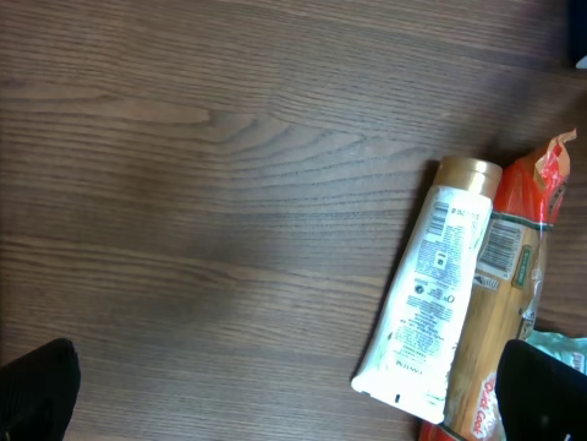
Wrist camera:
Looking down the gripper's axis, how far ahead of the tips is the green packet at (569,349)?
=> 0.200 m
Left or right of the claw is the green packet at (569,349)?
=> right
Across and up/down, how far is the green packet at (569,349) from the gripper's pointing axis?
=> 0.261 m to the right; 0.189 m down
